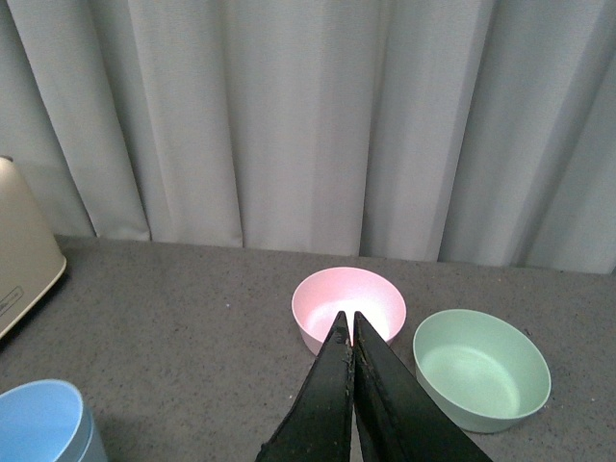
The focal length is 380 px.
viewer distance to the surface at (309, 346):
39.1 centimeters
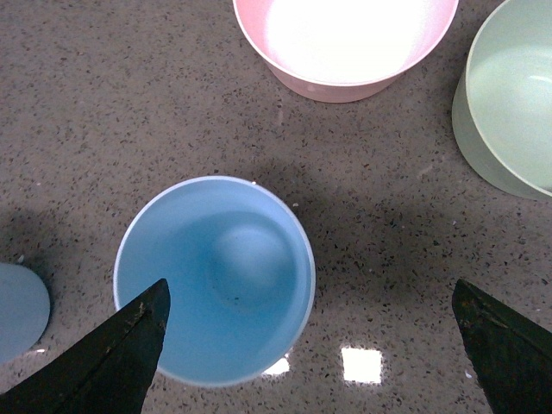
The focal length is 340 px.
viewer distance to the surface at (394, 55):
21.1 centimeters
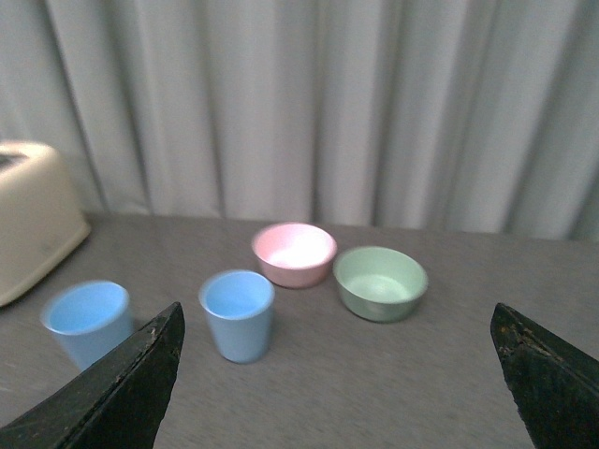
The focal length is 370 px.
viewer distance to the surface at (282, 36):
53.8 centimeters
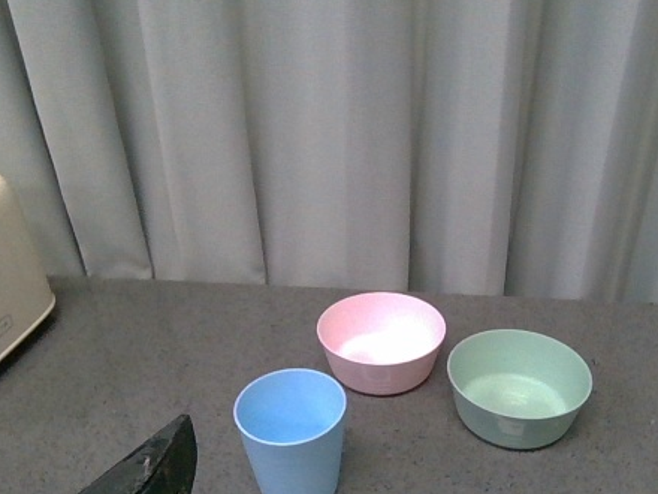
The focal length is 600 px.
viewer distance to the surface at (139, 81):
64.3 centimeters
